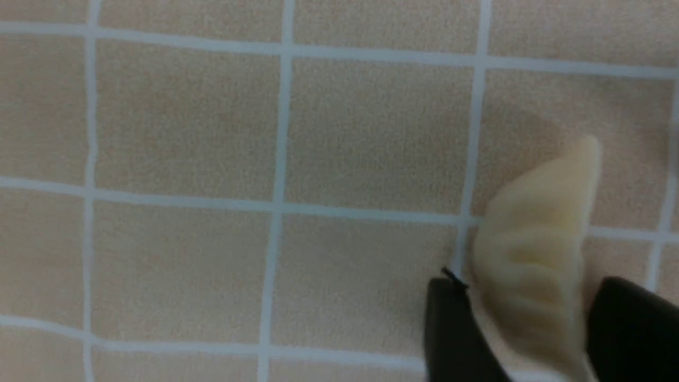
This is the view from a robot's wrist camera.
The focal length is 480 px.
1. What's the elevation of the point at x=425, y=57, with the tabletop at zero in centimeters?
0.0 cm
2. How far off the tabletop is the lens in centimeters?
12.3 cm
